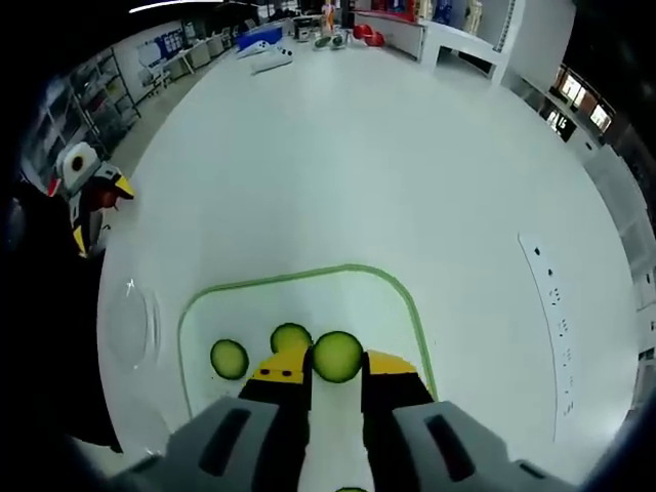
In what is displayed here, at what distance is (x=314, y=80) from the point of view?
1.154ft

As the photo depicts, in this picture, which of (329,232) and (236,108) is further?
(236,108)

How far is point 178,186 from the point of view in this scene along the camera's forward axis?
226 mm

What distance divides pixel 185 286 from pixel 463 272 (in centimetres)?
26.2

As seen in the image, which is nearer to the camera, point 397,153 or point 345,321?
point 345,321

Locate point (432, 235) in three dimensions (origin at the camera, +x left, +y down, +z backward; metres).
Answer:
(-0.086, -0.011, -0.190)

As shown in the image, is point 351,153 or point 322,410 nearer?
point 322,410

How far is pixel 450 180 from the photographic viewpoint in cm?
22.2

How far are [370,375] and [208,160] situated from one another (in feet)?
1.01

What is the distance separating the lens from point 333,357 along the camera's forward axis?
0.355ft

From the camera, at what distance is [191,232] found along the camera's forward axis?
0.19m

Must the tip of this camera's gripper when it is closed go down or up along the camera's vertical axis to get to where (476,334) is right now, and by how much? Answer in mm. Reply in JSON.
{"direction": "down", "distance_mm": 20}

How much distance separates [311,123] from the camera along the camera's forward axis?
0.27 m

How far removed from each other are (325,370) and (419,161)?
0.780ft

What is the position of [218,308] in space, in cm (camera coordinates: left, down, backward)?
(10.0, 5.1, -15.5)

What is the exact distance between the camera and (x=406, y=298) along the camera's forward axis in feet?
0.53

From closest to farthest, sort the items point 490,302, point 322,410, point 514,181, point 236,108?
point 322,410
point 490,302
point 514,181
point 236,108

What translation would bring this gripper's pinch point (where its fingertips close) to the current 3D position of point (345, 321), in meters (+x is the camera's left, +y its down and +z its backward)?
(0.007, -0.001, -0.025)

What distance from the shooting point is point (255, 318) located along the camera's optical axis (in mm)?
152

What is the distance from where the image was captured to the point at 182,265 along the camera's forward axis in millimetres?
177

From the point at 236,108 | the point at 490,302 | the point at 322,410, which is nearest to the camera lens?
the point at 322,410

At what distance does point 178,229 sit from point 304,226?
0.15m

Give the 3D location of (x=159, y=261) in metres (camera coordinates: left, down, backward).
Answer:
(0.200, 0.016, -0.178)

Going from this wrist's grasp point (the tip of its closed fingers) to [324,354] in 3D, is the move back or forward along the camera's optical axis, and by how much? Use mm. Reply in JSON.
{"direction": "back", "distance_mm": 18}

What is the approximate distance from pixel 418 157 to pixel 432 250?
0.415 feet

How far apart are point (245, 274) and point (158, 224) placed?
0.513 feet

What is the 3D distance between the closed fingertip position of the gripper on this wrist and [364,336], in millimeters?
22
